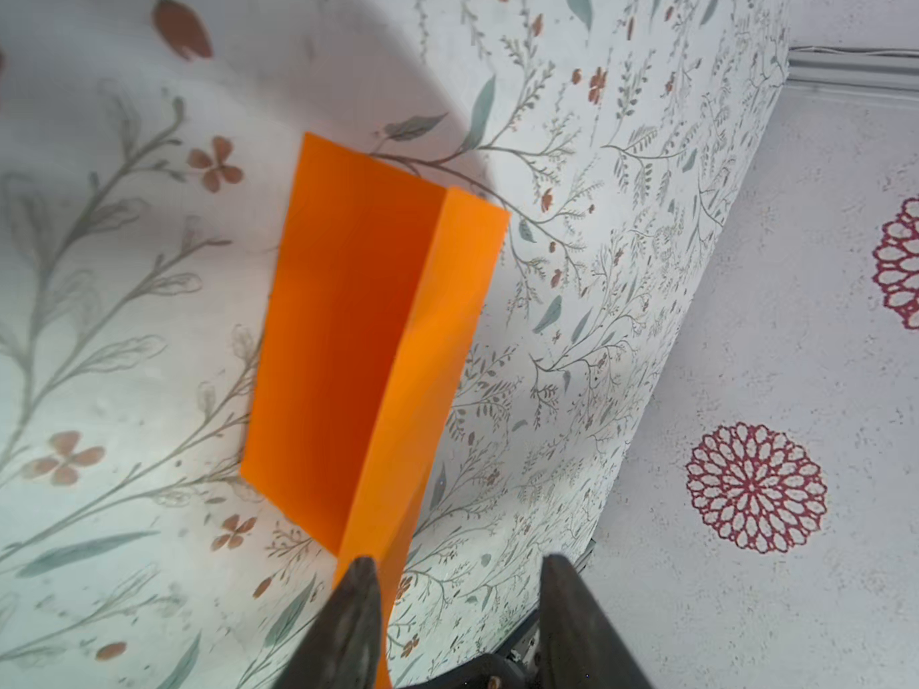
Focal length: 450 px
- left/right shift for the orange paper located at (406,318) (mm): left 13
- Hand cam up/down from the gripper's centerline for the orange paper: up
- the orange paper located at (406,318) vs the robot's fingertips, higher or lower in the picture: higher
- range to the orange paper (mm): 113
